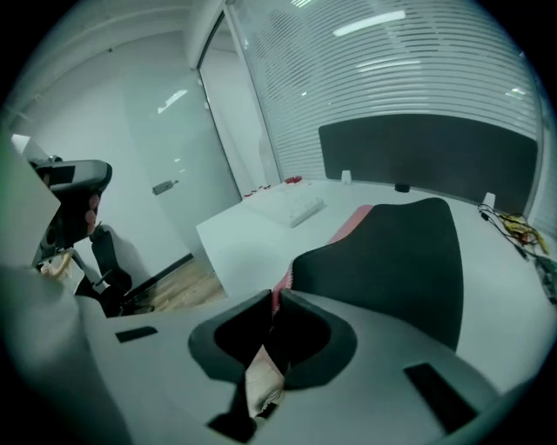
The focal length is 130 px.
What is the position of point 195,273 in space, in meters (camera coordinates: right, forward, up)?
(-1.026, 1.416, -0.604)

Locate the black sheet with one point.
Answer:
[392,253]

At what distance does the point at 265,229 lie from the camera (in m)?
0.355

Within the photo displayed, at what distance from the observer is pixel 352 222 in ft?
0.894

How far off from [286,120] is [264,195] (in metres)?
0.429

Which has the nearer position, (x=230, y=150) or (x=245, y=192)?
(x=230, y=150)

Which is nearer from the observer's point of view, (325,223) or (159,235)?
(325,223)

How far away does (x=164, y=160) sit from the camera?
88.0 cm

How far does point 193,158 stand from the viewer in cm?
107.8

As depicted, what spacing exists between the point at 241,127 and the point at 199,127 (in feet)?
1.469

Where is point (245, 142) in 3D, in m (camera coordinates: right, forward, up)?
(-0.335, 1.207, 0.854)

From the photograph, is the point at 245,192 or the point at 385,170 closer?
the point at 385,170

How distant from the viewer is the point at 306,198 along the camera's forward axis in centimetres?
37.8

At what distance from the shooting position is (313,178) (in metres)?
0.663

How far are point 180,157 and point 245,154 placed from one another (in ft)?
2.226

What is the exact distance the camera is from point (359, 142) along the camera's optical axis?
1.241 feet

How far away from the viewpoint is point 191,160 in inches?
42.03

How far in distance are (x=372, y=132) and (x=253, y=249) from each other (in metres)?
0.519
